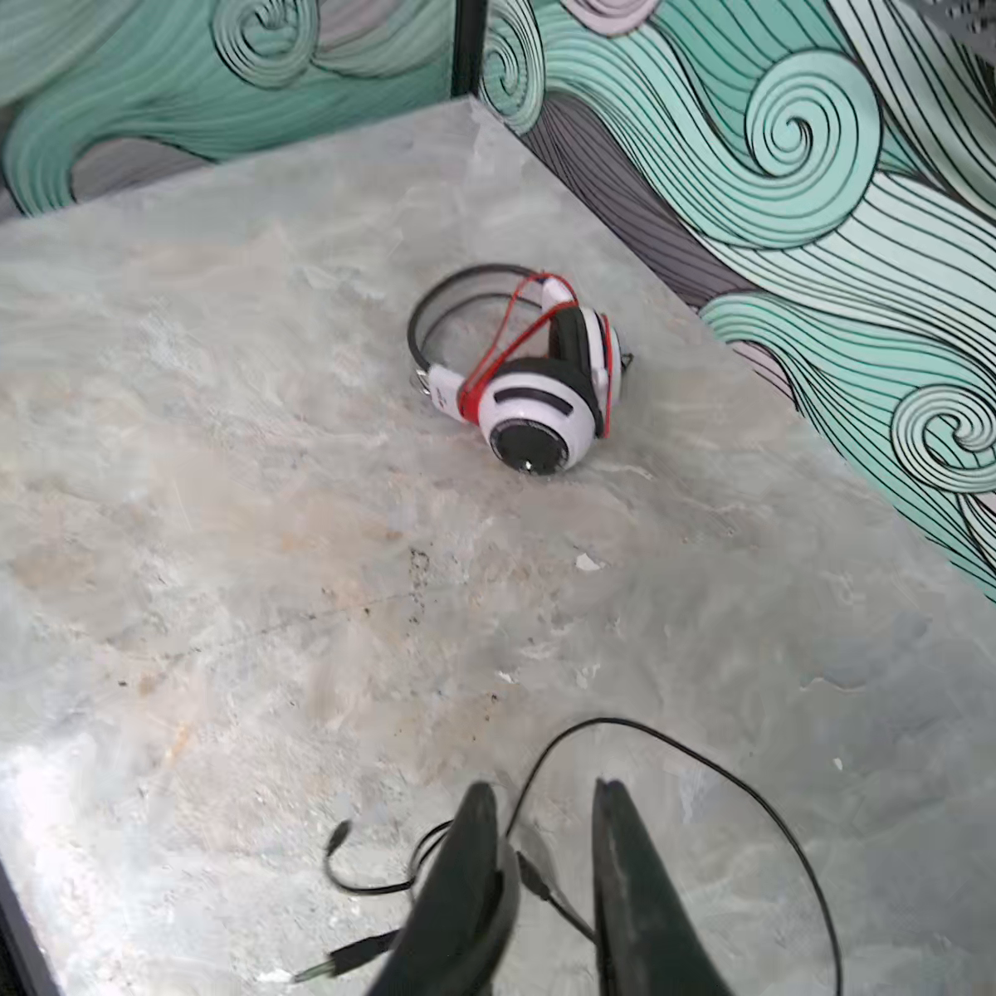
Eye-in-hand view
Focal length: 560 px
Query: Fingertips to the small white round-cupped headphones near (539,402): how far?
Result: About 35.6 centimetres from the small white round-cupped headphones near (539,402).
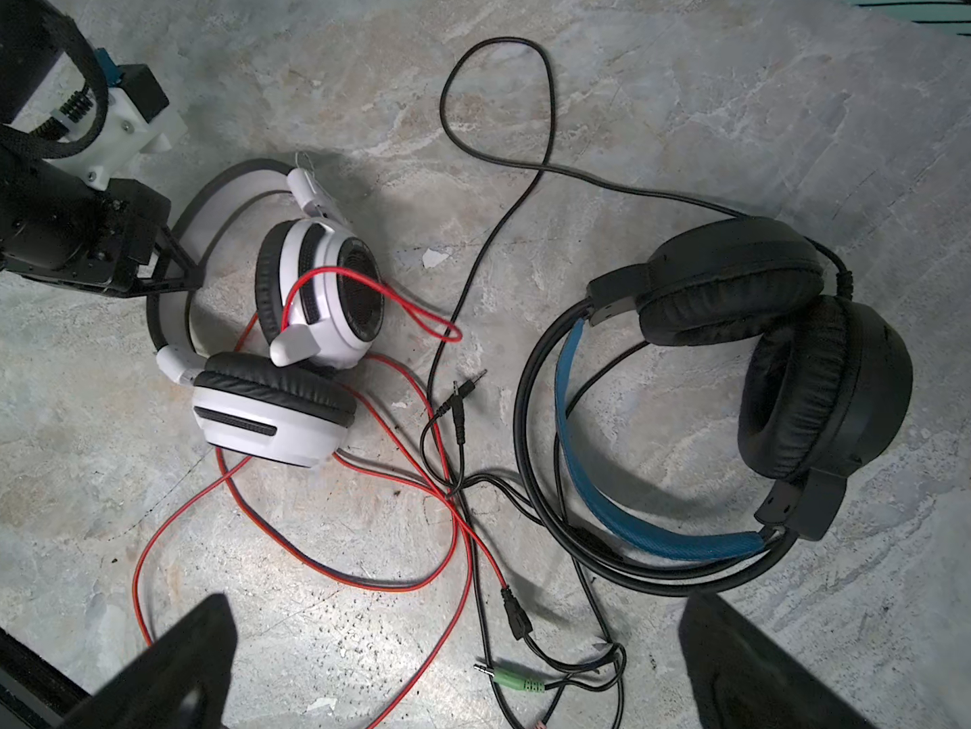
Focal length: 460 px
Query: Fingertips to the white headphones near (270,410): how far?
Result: About 21.8 centimetres from the white headphones near (270,410).
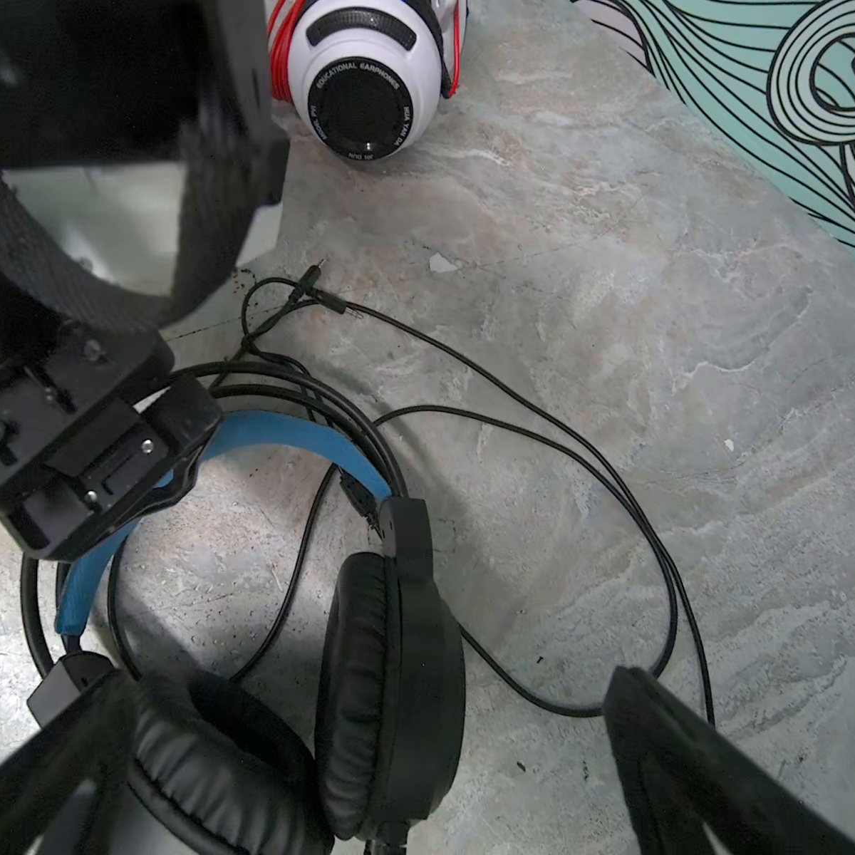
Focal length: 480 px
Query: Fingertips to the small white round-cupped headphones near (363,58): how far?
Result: About 30.3 centimetres from the small white round-cupped headphones near (363,58).
